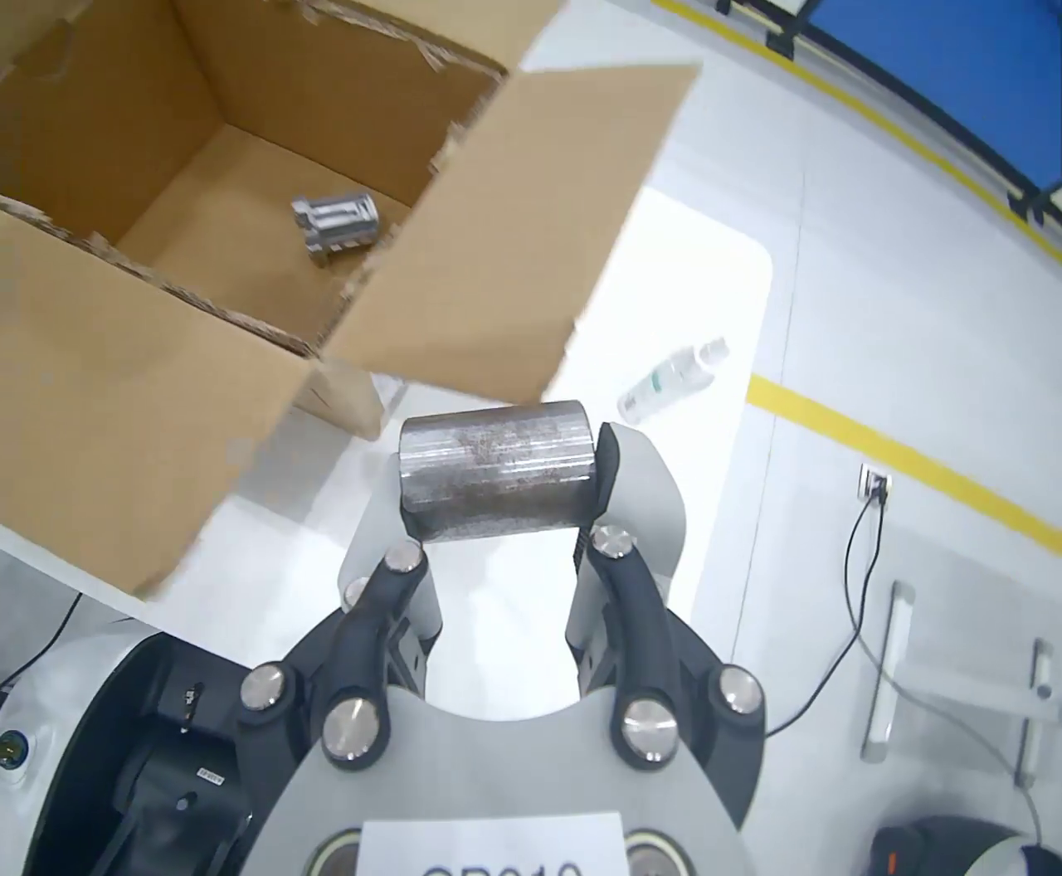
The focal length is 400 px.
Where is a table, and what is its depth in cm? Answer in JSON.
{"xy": [722, 272], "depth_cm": 45.0}
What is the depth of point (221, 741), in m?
0.582
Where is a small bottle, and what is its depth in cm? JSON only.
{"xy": [674, 378], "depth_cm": 30.7}
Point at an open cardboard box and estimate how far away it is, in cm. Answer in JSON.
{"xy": [124, 388], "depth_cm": 17.1}
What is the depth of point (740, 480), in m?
1.045
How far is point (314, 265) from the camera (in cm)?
36.6
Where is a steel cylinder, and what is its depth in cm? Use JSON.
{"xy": [496, 457], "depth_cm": 10.8}
